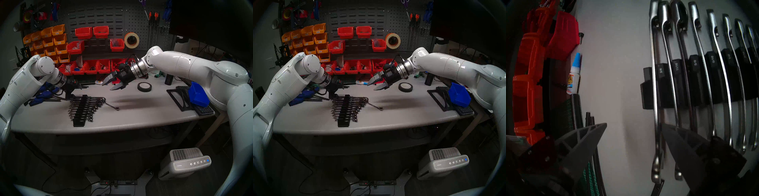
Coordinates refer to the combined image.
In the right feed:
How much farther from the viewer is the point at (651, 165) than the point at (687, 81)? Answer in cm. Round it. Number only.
4
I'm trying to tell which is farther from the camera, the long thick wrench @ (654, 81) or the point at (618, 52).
point at (618, 52)
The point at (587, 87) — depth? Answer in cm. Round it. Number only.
22
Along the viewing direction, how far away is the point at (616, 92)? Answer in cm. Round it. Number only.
18
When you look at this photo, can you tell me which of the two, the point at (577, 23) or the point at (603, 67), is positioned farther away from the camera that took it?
point at (577, 23)
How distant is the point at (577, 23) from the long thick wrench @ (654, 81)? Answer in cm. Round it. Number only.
34
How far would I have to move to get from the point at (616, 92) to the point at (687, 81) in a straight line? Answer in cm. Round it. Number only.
12
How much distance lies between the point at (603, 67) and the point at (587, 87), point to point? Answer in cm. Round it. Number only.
7
